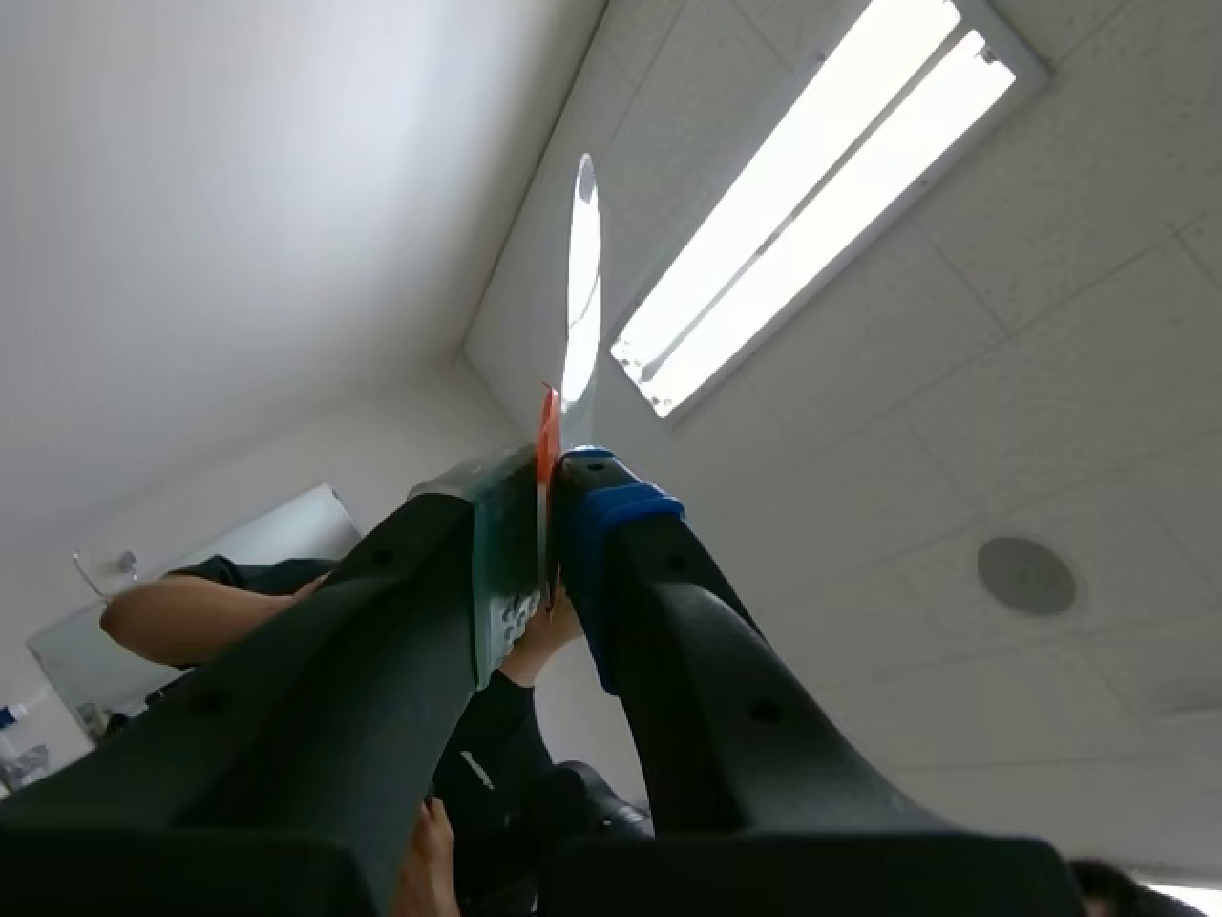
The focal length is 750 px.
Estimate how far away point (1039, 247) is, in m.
1.08
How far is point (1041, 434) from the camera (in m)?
1.23
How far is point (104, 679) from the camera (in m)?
2.11
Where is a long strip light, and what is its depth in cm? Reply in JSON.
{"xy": [823, 191], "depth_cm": 124.2}
